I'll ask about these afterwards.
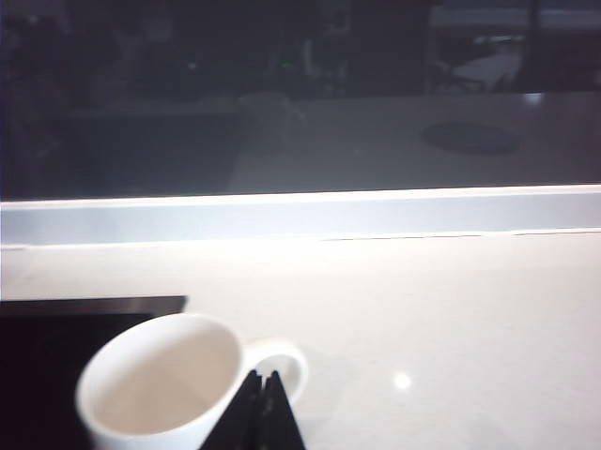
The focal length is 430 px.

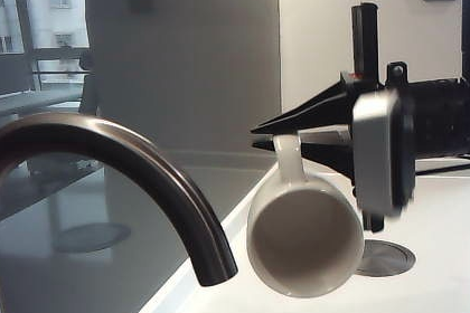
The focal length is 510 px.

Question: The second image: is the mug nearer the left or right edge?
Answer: Right

